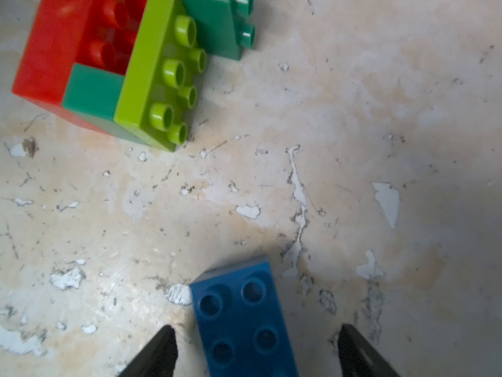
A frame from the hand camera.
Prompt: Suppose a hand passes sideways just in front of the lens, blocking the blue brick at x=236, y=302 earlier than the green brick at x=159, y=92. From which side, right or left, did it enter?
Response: right

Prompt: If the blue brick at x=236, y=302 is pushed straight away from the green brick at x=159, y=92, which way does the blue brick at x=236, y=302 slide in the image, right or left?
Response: right

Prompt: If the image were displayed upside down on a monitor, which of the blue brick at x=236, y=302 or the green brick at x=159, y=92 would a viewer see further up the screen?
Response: the blue brick

